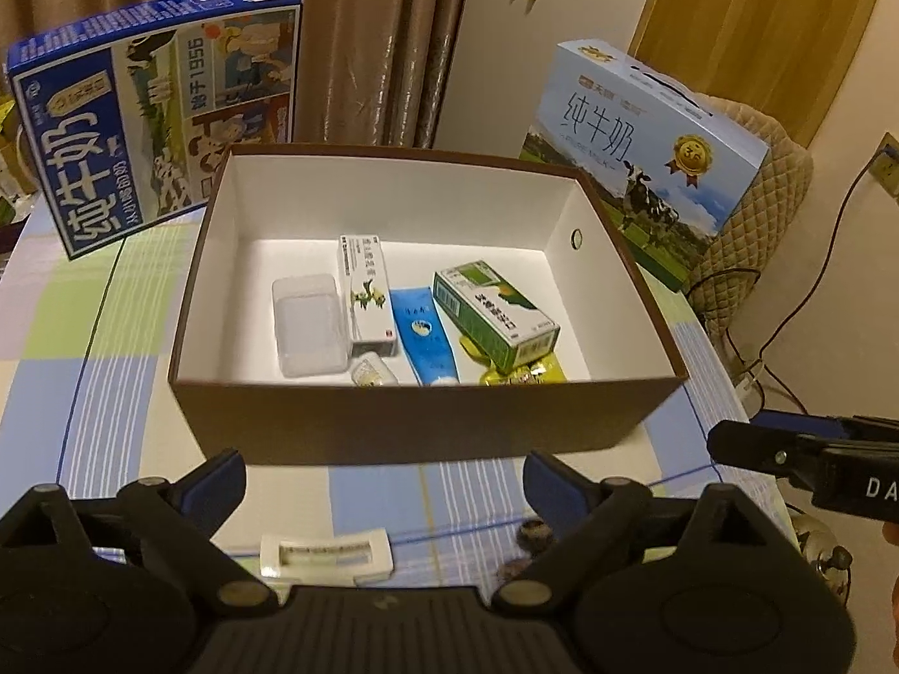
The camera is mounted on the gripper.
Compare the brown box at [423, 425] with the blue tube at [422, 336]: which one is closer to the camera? The brown box
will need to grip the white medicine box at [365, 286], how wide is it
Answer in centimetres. 3.9 cm
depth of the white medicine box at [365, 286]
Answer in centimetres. 42.2 cm
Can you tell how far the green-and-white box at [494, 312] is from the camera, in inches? 15.7 in
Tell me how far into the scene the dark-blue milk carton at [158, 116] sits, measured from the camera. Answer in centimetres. 37.9 cm
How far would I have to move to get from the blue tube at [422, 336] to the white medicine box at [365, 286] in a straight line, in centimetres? 6.6 cm
